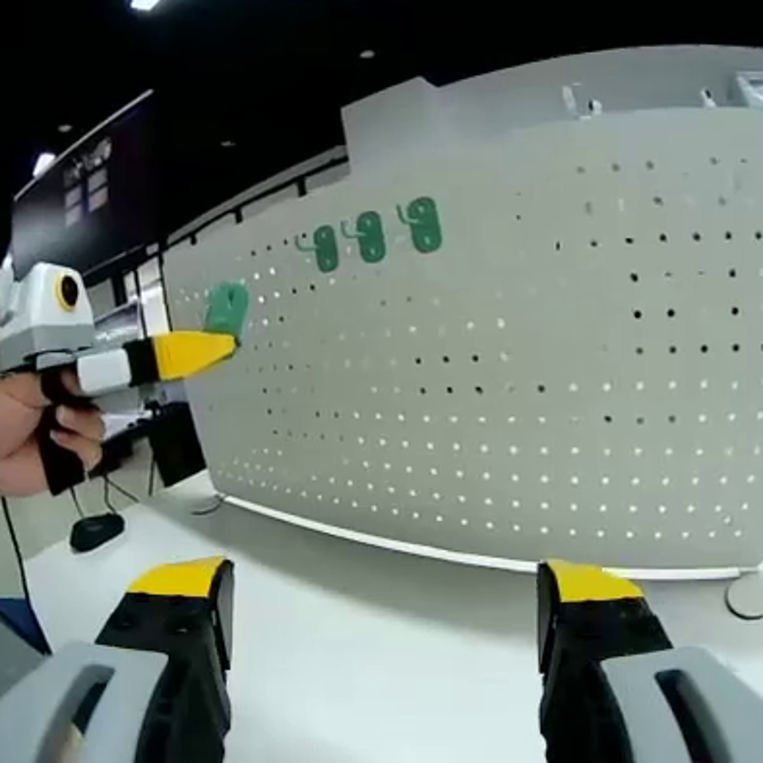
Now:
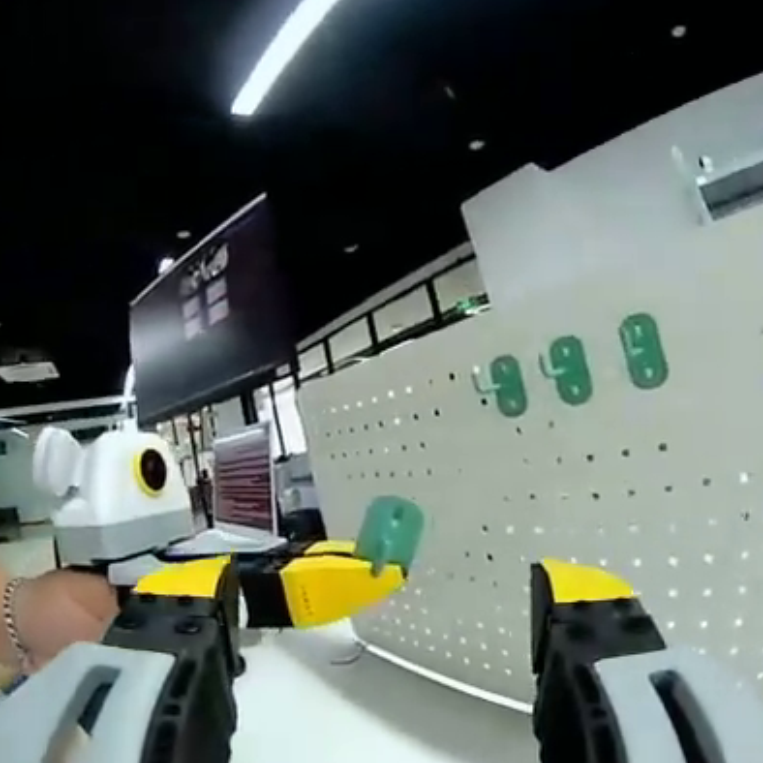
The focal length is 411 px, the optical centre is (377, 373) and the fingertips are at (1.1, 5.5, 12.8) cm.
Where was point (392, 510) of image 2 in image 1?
[227, 291]
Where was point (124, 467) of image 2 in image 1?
[51, 284]
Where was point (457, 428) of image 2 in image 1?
[286, 283]
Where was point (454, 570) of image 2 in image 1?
[305, 430]
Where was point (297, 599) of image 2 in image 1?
[163, 356]
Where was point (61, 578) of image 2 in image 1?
out of view
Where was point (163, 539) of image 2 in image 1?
[75, 344]
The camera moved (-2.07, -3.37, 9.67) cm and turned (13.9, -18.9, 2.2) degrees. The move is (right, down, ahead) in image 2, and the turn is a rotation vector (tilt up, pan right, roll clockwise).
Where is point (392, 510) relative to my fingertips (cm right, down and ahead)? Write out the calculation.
Same point in image 1: (227, 291)
Lens distortion: too large to triangulate
Depth by eye ≈ 18.0 cm
Right of the camera ≈ 0.6 cm
Down from the camera ≈ 6.2 cm
From the fingertips = (right, down, depth) - fingertips = (0.6, 6.2, 18.0) - (1.1, 5.5, 12.8) = (-0.5, 0.7, 5.2) cm
Between the fingers? no
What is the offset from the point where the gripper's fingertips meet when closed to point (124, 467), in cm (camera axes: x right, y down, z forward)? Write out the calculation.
Same point in image 1: (51, 284)
Lens distortion: too large to triangulate
Depth by eye ≈ 16.6 cm
Right of the camera ≈ -12.1 cm
Down from the camera ≈ 4.5 cm
From the fingertips = (right, down, depth) - fingertips = (-12.1, 4.5, 16.6) - (1.1, 5.5, 12.8) = (-13.2, -1.0, 3.8) cm
Between the fingers? no
